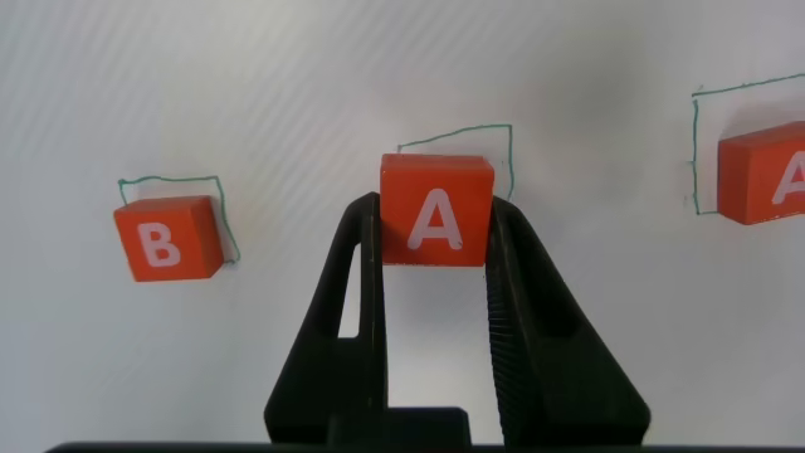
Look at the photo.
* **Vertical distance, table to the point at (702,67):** 0.0cm
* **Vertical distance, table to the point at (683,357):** 0.0cm
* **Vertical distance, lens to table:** 15.1cm
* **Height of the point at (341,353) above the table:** 8.8cm
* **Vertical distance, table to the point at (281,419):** 10.1cm
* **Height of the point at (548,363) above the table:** 9.1cm
